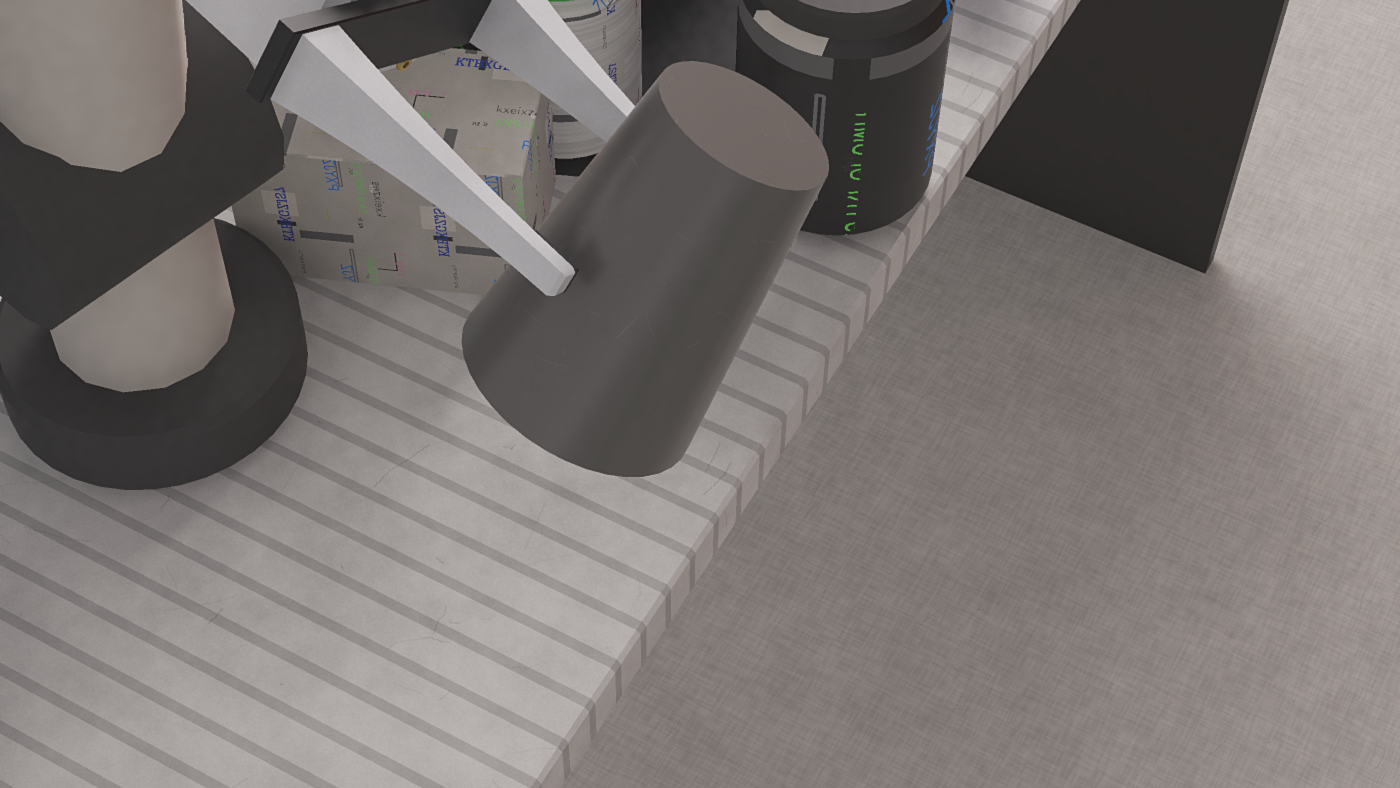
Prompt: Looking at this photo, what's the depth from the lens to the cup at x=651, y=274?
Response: Approximately 571 millimeters.

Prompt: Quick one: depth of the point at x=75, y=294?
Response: Approximately 829 millimeters.

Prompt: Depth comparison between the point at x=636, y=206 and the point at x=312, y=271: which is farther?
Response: The point at x=312, y=271.

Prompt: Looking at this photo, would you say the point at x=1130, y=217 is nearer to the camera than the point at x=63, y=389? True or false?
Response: False.

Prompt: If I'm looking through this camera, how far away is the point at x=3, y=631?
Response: Approximately 895 millimeters.

